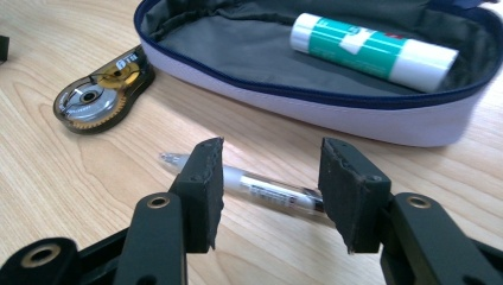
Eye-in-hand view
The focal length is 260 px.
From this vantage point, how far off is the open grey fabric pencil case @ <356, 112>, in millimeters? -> 123 millimeters.
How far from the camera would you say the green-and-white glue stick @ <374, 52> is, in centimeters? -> 15.5 centimeters.
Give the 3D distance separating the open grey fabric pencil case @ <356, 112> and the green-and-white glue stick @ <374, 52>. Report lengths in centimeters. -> 5.7 centimeters.
